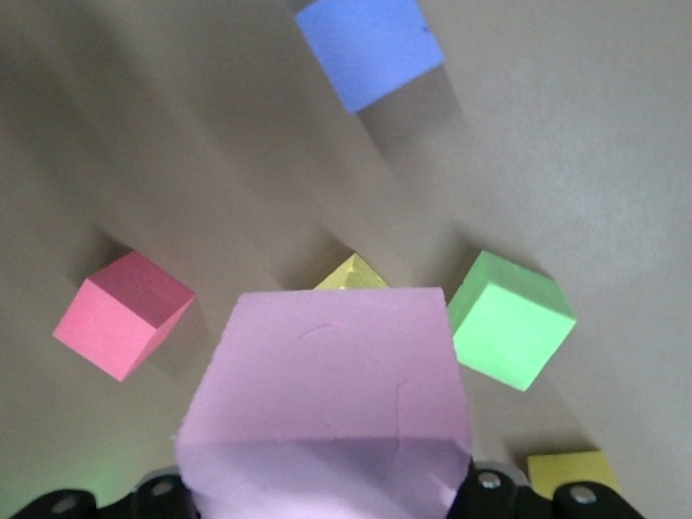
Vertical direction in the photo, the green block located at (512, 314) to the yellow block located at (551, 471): down.
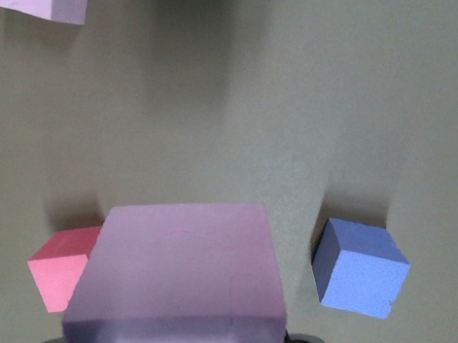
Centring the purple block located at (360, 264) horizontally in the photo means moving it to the left.
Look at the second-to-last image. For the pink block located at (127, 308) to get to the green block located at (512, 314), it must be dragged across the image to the right.
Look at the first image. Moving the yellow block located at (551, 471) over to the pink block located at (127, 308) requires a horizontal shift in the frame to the left.
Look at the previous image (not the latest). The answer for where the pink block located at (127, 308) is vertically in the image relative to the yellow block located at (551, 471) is up.
